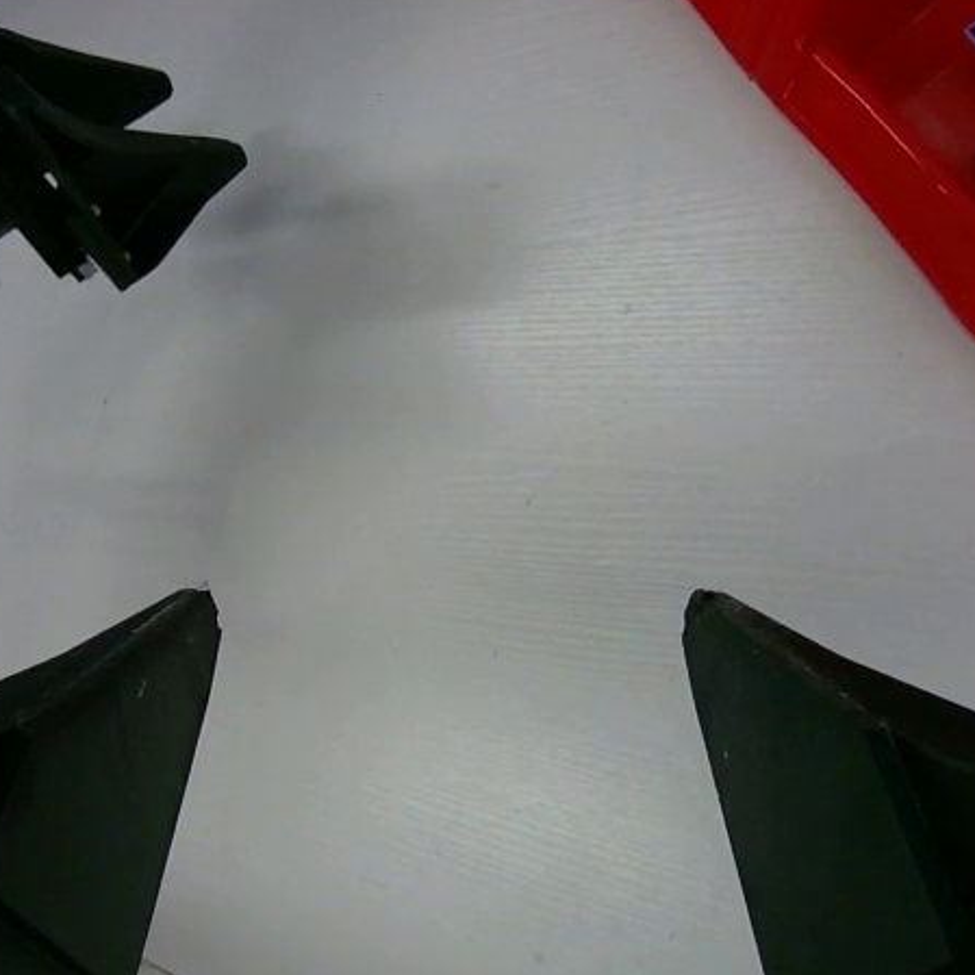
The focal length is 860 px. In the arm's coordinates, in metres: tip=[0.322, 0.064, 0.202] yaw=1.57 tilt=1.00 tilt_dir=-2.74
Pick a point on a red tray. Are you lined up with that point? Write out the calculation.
Red tray: pixel (867, 57)
Going straight down, the gripper lands at: (736, 553)
Error right in the image ≈ 0.050 m
Error up in the image ≈ 0.170 m
Image right, in the arm's axes = (cos(yaw), sin(yaw)) = (cos(1.57), sin(1.57)) = (0.001, 1.000)
Image up, in the arm's axes = (-sin(yaw), cos(yaw)) = (-1.000, 0.001)
Move = error right * image right + error up * image up = 0.050 * (0.001, 1.000) + 0.170 * (-1.000, 0.001) = (-0.170, 0.050) m
Goal = tip + move = (0.322, 0.064) + (-0.170, 0.050) = (0.152, 0.114) m
Distance to move = sqrt((-0.170)^2 + 0.050^2) = 0.177 m
Lined up (within 0.02 m)? 0.177 >= 0.02, so no
